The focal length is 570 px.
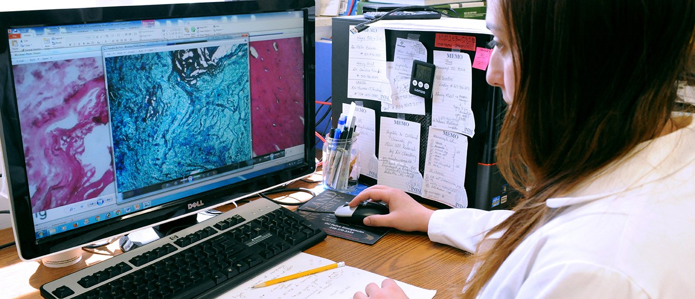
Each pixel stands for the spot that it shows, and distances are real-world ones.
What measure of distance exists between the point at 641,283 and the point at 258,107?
71 centimetres

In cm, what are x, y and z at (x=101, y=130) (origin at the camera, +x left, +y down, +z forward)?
(36, -3, 83)

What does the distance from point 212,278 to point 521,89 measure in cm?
52

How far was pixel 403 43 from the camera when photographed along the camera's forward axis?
1260 millimetres

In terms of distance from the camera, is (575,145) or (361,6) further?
(361,6)

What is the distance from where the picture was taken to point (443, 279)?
3.05 feet

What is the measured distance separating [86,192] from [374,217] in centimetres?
52

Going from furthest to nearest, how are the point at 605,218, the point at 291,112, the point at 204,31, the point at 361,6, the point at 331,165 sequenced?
the point at 361,6, the point at 331,165, the point at 291,112, the point at 204,31, the point at 605,218

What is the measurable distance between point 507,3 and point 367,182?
823 mm

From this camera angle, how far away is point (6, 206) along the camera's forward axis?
1134 mm

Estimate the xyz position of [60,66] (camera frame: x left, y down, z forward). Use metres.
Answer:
(0.39, -0.11, 0.78)

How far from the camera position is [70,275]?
2.69 ft

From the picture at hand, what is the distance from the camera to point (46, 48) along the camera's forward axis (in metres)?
0.76

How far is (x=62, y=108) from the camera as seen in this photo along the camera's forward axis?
79 centimetres

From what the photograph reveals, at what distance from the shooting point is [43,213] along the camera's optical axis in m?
0.79

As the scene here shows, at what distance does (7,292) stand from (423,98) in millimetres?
844

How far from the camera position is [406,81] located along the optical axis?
49.9 inches

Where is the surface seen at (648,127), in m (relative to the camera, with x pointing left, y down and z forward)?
(-0.32, -0.02, 0.60)

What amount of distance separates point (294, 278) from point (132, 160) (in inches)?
12.2

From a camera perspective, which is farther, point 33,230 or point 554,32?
point 33,230

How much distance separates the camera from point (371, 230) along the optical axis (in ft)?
3.60

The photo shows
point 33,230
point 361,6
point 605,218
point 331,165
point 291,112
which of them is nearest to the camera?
point 605,218

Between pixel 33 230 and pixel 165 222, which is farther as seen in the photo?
pixel 165 222
